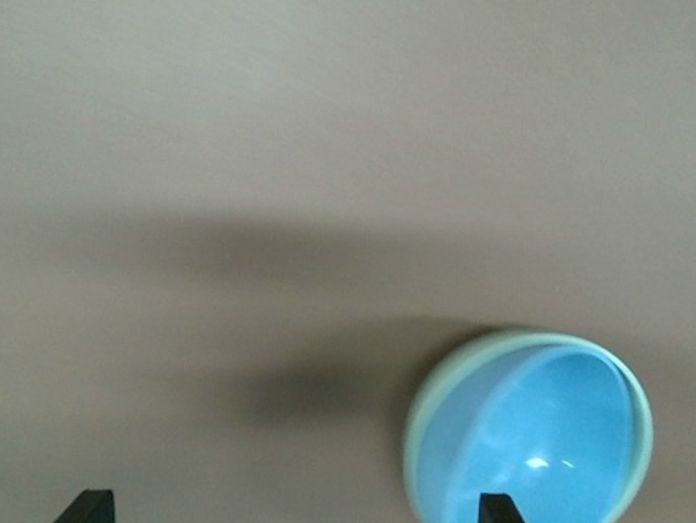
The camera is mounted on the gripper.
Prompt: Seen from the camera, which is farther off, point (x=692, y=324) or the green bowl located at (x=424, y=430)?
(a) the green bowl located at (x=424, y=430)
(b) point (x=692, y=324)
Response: b

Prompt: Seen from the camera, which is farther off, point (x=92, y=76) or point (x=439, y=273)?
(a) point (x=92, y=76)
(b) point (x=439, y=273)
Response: b

